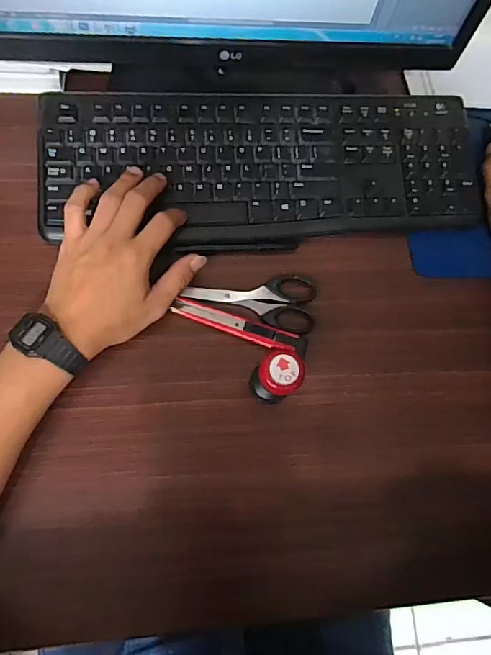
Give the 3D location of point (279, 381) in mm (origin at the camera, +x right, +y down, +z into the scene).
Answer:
(26, 41, 338)

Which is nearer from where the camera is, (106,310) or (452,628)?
(106,310)

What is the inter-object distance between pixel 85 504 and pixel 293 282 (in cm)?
27.0

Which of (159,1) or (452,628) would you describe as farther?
(452,628)

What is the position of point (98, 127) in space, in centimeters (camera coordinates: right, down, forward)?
(-14.2, -19.3, 42.9)

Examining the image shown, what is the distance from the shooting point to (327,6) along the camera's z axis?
0.37 meters

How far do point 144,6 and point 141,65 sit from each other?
11.5 cm

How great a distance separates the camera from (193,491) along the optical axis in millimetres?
397

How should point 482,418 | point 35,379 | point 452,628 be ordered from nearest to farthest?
1. point 35,379
2. point 482,418
3. point 452,628

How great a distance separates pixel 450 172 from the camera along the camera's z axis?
0.47 meters

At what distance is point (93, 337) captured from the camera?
36.7 cm

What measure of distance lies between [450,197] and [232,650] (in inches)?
20.57

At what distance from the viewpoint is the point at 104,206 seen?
0.38m

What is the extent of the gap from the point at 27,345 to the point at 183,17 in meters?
0.30

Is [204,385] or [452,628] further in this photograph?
[452,628]

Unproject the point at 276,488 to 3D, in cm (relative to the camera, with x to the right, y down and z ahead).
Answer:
(2.8, 14.5, 40.0)

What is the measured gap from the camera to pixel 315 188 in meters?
0.44

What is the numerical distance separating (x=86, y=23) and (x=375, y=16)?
9.55 inches

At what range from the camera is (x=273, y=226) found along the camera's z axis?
1.437 feet

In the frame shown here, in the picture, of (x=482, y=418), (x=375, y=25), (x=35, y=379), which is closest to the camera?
(x=35, y=379)

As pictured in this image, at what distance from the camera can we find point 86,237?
37.5cm

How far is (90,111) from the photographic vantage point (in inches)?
17.02

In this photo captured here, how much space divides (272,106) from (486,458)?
0.40 m
